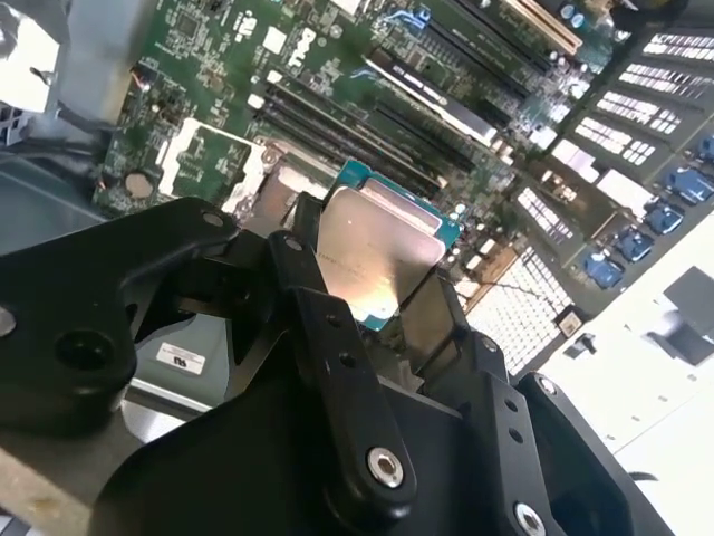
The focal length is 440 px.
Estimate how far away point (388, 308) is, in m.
0.156
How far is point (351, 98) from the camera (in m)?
0.317
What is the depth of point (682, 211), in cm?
23.0
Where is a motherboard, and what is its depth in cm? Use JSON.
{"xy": [415, 89], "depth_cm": 24.8}
